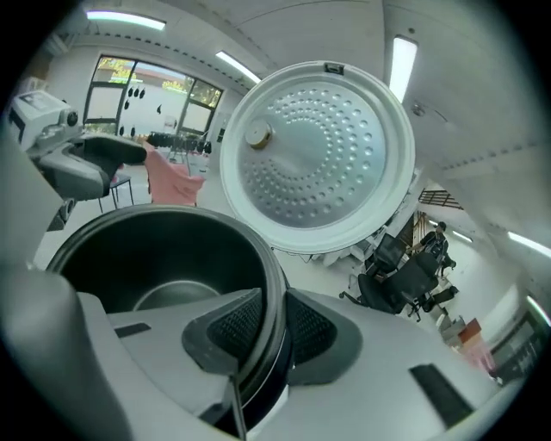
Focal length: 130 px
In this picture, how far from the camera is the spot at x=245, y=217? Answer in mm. roughly 193 mm
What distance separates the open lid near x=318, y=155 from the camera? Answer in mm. roughly 142 mm
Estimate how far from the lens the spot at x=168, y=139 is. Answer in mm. roughly 1760 mm
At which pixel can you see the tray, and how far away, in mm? I can't find the tray in this picture.
